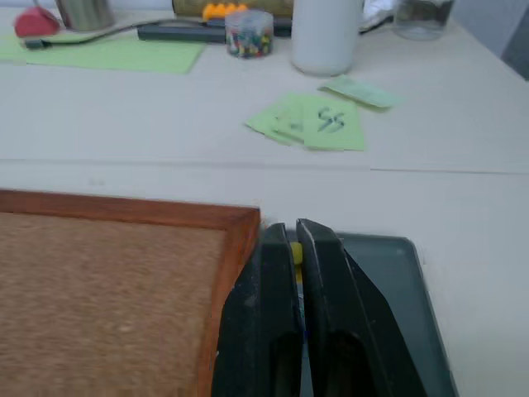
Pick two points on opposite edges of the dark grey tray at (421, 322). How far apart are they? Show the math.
Real span ≈ 7.9 cm
Opposite edges: (373, 236), (453, 379)
Span in the image = √((453 - 373)² + (379 - 236)²) = 164 px
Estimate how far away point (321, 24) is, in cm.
32.8
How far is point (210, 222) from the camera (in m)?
0.191
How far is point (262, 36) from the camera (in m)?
0.383
